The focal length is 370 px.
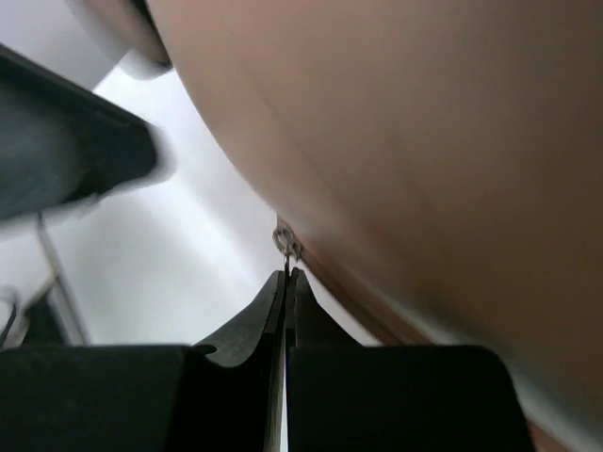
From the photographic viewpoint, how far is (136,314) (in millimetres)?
281

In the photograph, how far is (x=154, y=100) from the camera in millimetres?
355

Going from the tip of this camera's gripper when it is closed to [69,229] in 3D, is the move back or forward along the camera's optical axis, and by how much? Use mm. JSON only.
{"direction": "forward", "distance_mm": 188}

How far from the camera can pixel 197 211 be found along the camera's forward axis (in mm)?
291

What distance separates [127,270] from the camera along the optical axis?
0.30 meters

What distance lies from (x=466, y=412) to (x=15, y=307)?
417 mm

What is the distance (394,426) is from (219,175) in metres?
0.28

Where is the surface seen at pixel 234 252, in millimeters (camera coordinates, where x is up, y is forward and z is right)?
(-19, 267, -50)

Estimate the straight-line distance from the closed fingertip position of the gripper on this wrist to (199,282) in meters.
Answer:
0.14

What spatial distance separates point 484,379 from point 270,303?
77mm

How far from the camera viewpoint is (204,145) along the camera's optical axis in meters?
0.31

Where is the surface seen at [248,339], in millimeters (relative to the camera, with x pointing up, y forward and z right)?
(-24, 77, -12)

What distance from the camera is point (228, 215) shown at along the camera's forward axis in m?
0.28

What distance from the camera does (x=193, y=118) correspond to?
1.069 ft

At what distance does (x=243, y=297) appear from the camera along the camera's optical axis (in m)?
0.25

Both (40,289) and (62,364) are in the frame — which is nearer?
(62,364)

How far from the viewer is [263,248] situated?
259 mm

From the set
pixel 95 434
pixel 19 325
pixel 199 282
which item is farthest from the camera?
pixel 19 325

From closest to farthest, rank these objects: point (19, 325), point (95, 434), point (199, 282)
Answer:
1. point (95, 434)
2. point (199, 282)
3. point (19, 325)

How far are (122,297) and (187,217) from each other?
8.3 cm

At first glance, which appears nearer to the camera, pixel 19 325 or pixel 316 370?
pixel 316 370

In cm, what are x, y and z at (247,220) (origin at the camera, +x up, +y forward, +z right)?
(0.4, 27.1, -4.1)

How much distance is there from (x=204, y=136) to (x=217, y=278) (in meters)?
0.13

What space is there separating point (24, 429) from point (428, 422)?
3.1cm

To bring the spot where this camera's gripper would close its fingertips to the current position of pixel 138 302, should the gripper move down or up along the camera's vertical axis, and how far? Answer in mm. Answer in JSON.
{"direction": "down", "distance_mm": 41}

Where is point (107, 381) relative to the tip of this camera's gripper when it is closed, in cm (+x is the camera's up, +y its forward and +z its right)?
(0.6, -12.0, -1.1)

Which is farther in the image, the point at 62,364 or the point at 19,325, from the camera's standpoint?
the point at 19,325
